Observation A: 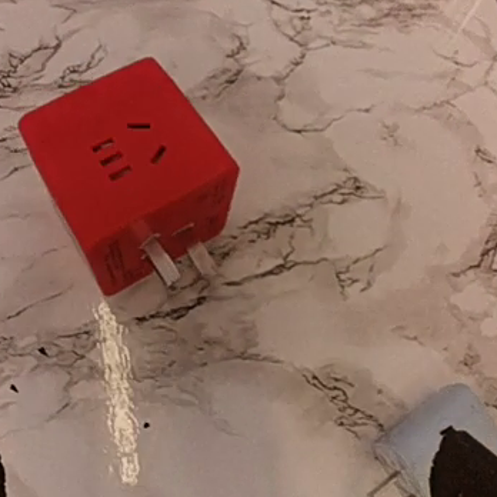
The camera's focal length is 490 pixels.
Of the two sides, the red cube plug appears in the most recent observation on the left.
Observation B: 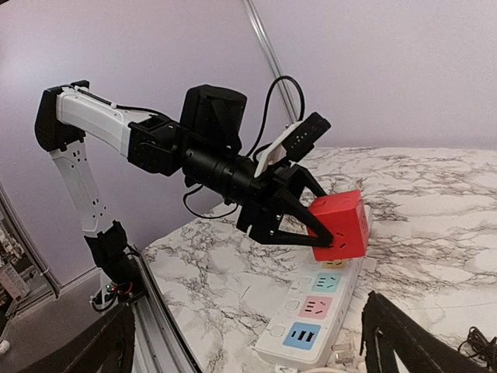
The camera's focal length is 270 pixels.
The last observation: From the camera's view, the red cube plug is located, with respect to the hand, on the right.
